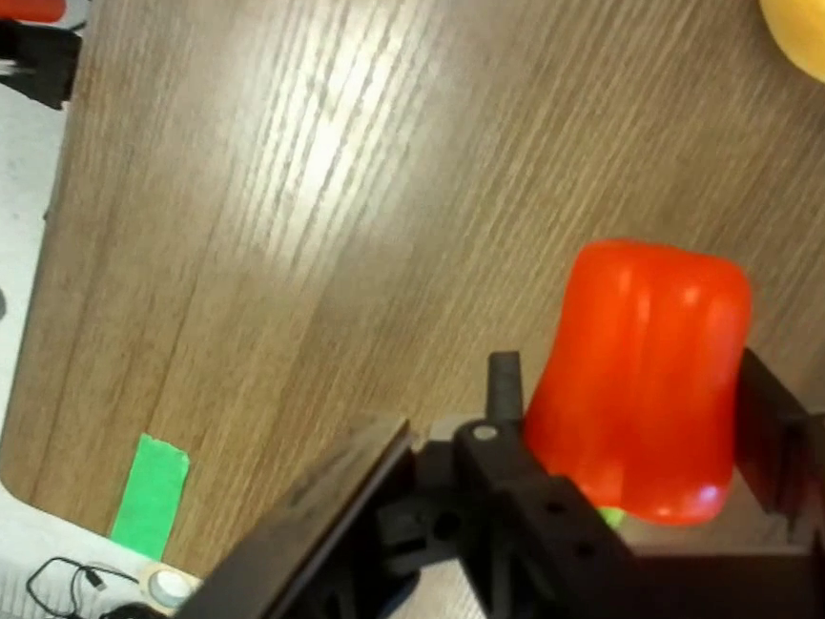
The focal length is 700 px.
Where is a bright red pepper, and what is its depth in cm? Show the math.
Pixel: (631, 411)
Edges: (615, 506), (671, 247)
Size in the image = sqrt((671 - 615)^2 + (506 - 247)^2) = 265 px
Physical size: about 5.7 cm
Distance = focal length * physical size / size in the image = 700 * 5.7 / 265 = 15.1 cm
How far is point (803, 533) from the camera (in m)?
0.116
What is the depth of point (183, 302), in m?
0.268
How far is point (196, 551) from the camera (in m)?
0.305
